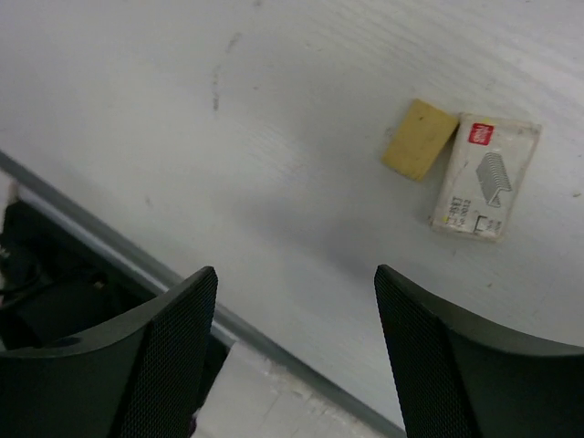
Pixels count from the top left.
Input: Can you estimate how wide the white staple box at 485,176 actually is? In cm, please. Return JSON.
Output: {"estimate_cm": 3.0}
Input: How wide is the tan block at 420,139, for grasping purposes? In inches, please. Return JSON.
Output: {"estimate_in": 0.8}
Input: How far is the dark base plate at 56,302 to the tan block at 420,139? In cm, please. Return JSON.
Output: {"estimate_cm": 22.6}
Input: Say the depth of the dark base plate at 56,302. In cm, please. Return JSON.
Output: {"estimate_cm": 21.5}
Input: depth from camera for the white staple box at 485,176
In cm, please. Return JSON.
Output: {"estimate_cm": 15.3}
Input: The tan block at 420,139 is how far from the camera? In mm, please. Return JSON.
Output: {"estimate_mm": 160}
